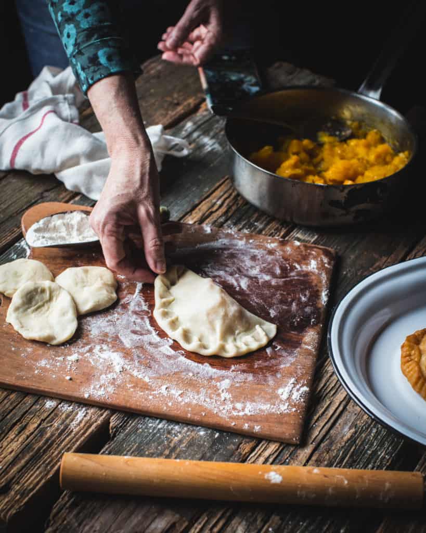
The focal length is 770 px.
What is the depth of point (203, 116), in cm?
119.3
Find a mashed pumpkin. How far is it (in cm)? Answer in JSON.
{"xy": [333, 159], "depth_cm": 103.7}
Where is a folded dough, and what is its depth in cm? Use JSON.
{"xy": [206, 316], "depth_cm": 88.1}
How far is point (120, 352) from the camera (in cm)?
84.6
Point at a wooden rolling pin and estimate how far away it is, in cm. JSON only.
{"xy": [241, 480], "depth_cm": 71.5}
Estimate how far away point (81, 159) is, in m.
1.059
